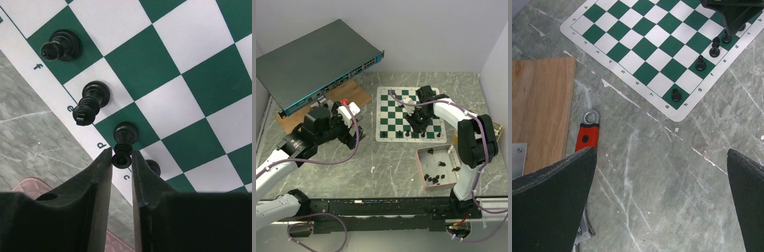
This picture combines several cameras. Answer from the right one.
Out of the spot at 575,191 and the wooden plank at 516,100, closest to the camera is the spot at 575,191.
Out of the red-handled wrench at 587,138 and the spot at 559,35, closest to the camera is the red-handled wrench at 587,138.
The board at 658,37 has a depth from the camera of 44.4 cm.
